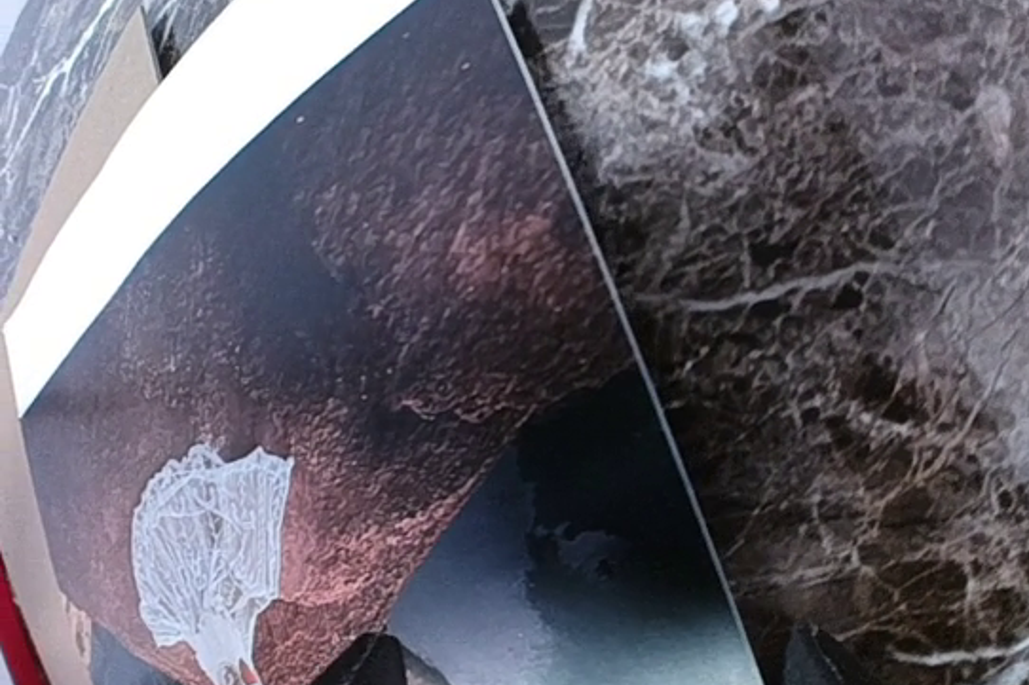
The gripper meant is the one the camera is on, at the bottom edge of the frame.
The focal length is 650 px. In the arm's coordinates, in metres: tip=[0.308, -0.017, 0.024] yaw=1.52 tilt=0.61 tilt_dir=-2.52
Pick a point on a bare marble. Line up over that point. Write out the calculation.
Bare marble: pixel (914, 281)
Spot straight below the gripper: (618, 641)
Gap right in the picture ≈ 0.046 m
Gap up in the picture ≈ 0.059 m
Picture right, in the arm's axes = (cos(yaw), sin(yaw)) = (cos(1.52), sin(1.52)) = (0.051, 0.999)
Picture up, in the arm's axes = (-sin(yaw), cos(yaw)) = (-0.999, 0.051)
Move = gap right × picture right + gap up × picture up = 0.046 × (0.051, 0.999) + 0.059 × (-0.999, 0.051) = (-0.057, 0.049) m
Goal = tip + move = (0.308, -0.017) + (-0.057, 0.049) = (0.251, 0.032) m
Length of the move = √((-0.057)² + 0.049²) = 0.075 m
Lined up to begin with (within 0.02 m)? 0.075 ≥ 0.02, so no
